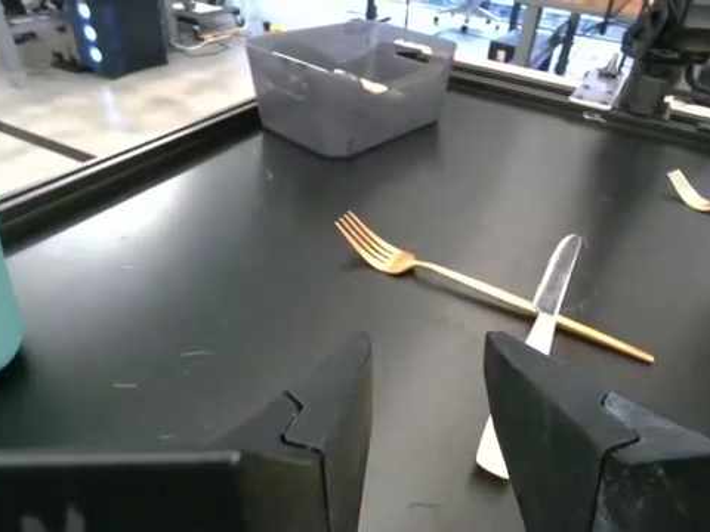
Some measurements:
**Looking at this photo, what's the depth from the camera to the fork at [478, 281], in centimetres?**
That's 31.7 cm.

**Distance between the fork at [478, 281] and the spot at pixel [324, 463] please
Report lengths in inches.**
10.8 in or so.

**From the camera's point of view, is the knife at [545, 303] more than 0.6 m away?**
nope

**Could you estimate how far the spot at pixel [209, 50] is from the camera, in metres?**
Estimated at 3.613 m.

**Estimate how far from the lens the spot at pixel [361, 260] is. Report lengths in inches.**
13.2 in, roughly.

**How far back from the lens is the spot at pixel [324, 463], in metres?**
0.058 m.

